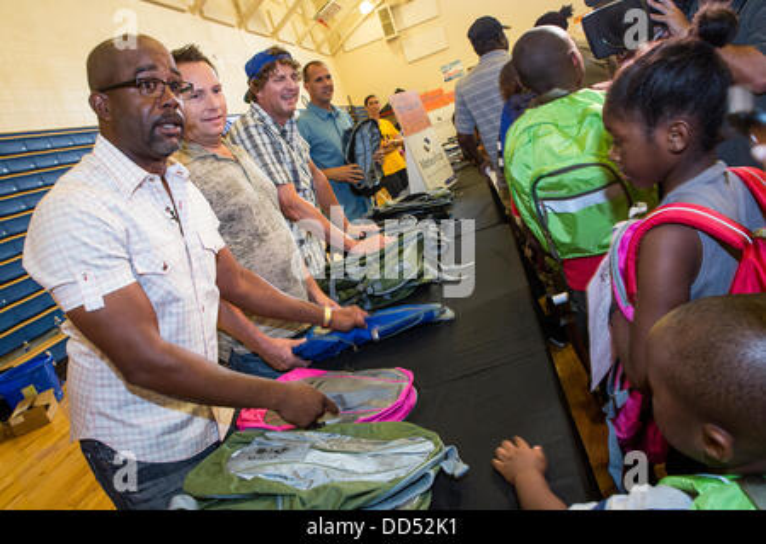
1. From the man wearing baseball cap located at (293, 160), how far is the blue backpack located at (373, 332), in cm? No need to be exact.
86 centimetres.
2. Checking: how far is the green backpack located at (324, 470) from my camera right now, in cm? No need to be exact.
83 centimetres.
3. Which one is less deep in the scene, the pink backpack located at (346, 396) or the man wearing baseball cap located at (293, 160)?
The pink backpack.
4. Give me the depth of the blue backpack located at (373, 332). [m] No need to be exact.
1.33 metres.
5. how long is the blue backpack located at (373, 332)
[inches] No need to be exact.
16 inches.
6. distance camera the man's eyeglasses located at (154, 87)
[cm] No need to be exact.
101 centimetres.
